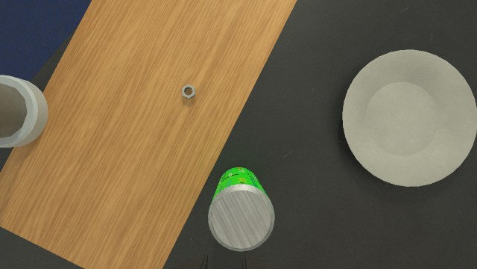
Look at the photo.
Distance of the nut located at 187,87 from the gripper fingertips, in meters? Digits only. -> 0.240
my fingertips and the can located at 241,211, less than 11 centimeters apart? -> Yes
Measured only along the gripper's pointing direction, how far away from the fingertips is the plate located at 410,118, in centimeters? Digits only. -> 19.3
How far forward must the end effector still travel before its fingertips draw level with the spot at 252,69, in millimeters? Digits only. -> 195
